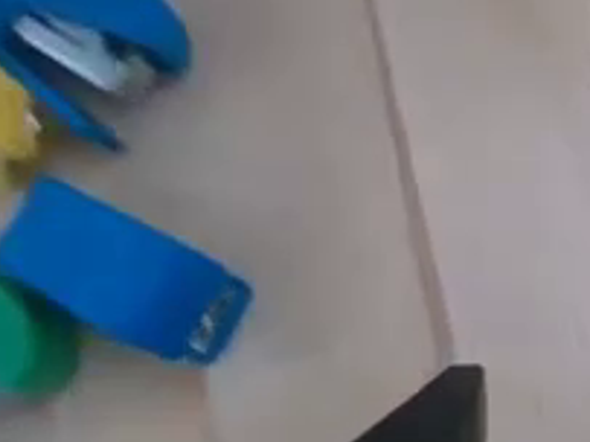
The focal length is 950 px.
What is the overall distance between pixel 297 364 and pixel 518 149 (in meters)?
0.055

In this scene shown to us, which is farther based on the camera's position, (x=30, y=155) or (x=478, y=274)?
(x=30, y=155)

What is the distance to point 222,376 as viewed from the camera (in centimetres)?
17.3

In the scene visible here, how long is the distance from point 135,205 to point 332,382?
0.048m

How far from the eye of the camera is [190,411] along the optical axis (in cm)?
17.3

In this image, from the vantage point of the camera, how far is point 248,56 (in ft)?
0.607

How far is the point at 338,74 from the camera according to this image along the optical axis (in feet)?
0.594

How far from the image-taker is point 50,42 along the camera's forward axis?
176 mm

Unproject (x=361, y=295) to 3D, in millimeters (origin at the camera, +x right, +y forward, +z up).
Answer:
(12, 171, -13)

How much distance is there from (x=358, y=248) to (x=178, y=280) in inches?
1.34

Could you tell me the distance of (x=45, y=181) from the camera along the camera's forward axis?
17.1 centimetres

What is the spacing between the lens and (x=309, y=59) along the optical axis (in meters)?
0.183

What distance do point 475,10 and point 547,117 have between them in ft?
0.083

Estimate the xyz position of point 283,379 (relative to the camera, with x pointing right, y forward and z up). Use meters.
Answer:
(-0.001, 0.171, -0.028)

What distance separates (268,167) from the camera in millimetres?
180

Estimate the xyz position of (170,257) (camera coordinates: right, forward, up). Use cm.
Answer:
(-1.8, 15.6, -0.6)

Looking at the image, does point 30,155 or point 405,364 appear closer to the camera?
point 405,364

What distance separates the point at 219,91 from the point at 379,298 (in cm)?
4.9

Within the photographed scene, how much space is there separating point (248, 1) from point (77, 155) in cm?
4.2

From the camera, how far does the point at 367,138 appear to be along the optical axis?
17.7 cm
